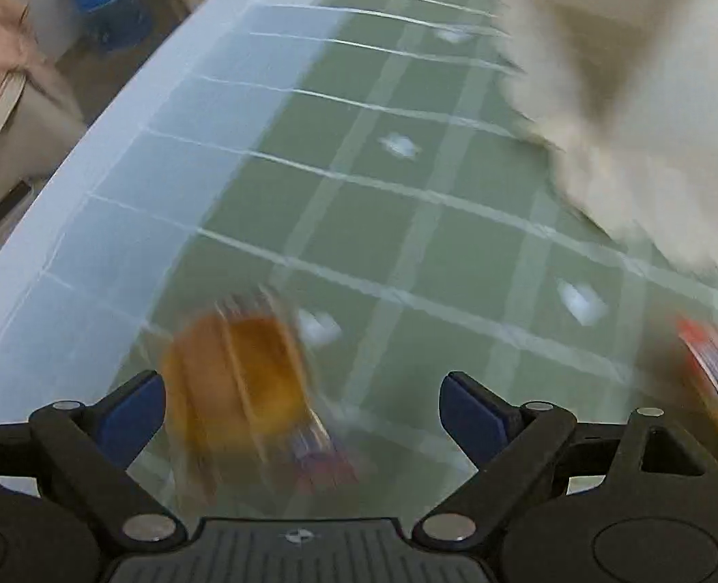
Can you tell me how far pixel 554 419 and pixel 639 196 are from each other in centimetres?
15.9

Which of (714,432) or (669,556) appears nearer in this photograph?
(669,556)

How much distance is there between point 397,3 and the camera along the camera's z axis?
29.3cm

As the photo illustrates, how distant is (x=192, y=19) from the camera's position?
306 mm

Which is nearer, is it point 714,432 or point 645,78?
point 714,432

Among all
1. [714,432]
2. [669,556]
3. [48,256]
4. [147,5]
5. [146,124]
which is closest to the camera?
[669,556]

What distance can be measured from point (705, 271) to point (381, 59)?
0.20 metres

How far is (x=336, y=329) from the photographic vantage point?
0.19m

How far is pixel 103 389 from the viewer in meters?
0.19

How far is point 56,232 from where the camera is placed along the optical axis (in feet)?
0.76

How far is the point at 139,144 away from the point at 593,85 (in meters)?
0.25

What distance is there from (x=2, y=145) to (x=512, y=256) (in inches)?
30.10

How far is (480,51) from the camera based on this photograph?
10.24 inches

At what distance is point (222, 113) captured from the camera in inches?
10.02

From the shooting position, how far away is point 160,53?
292mm

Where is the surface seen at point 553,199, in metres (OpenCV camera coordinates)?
(0.086, -0.039, 0.211)

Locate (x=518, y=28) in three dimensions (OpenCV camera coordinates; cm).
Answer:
(10.0, -15.5, 26.7)

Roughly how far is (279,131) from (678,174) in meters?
0.20

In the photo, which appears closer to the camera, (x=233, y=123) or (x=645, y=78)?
(x=645, y=78)

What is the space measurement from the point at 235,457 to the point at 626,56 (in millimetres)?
287

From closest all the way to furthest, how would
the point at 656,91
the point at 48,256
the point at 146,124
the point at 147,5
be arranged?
the point at 656,91 → the point at 48,256 → the point at 146,124 → the point at 147,5

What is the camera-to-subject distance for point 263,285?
20.5 cm

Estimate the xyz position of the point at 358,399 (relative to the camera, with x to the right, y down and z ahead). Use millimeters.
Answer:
(0, 39, 180)
